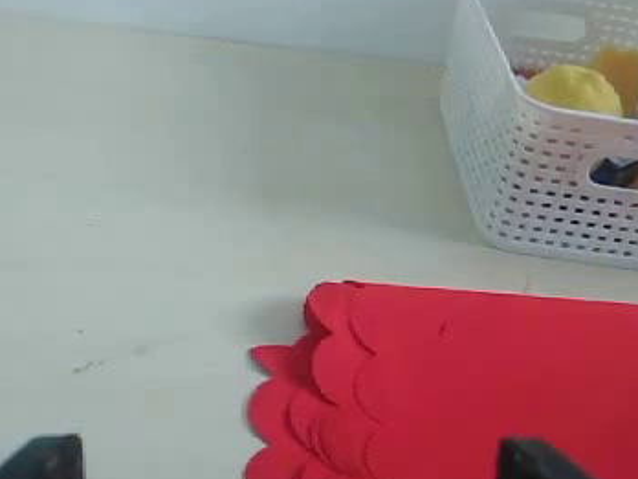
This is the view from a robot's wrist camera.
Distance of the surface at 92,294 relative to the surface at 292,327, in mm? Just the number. 92
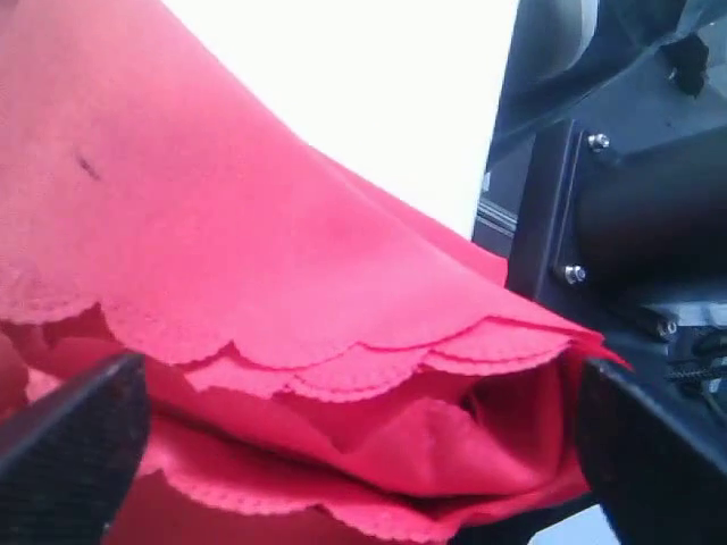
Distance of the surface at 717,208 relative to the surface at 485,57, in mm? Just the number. 127
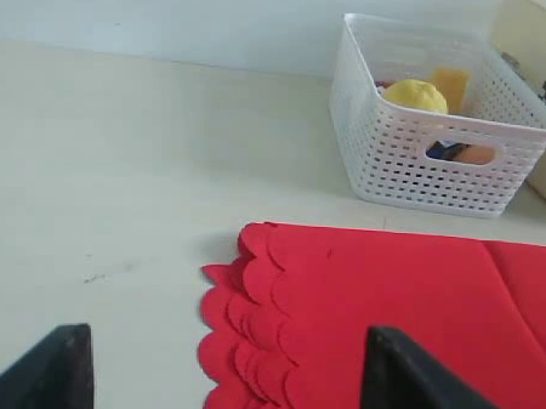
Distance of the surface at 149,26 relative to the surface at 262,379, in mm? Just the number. 434
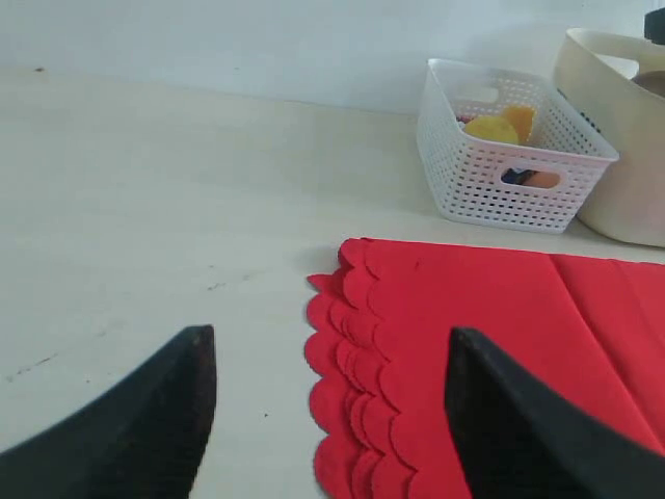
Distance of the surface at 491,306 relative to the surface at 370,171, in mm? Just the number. 214
